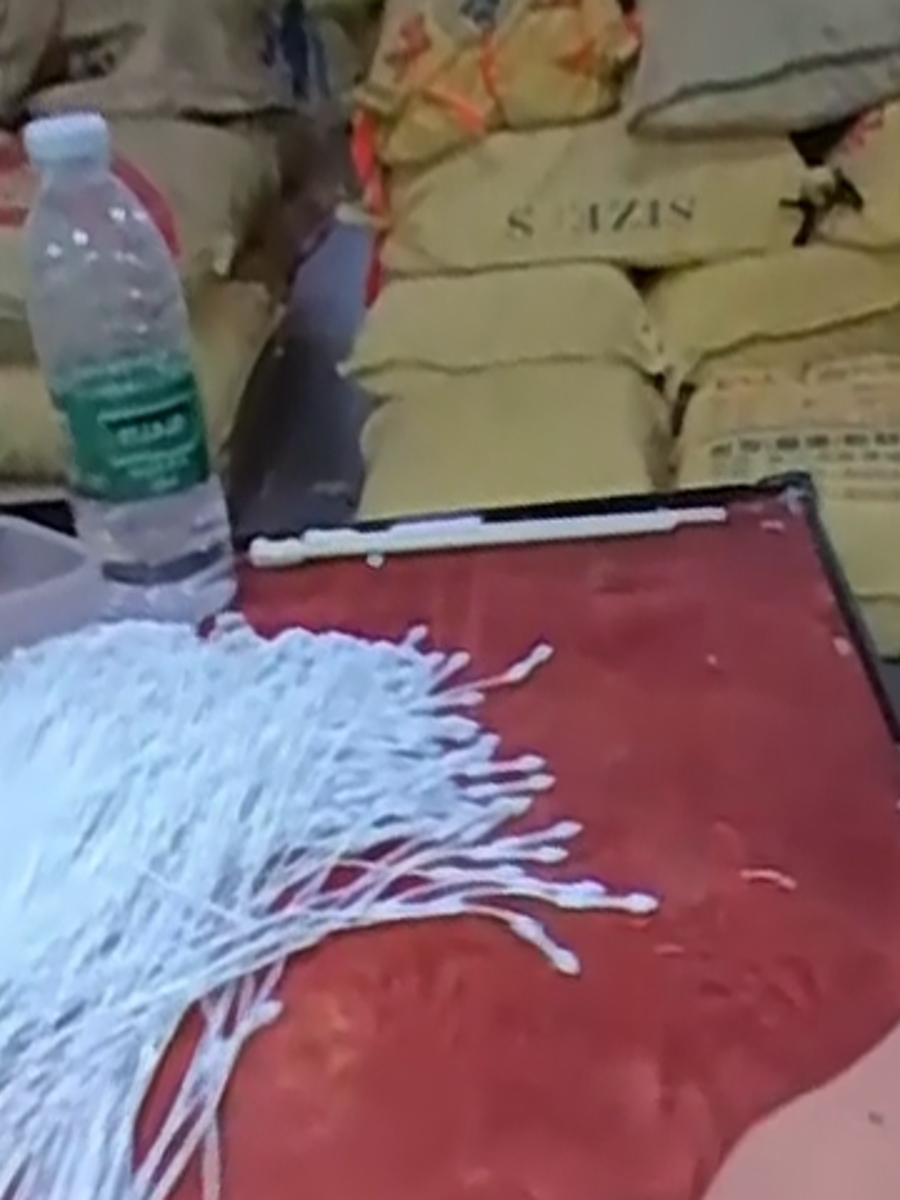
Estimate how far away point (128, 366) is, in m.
0.70
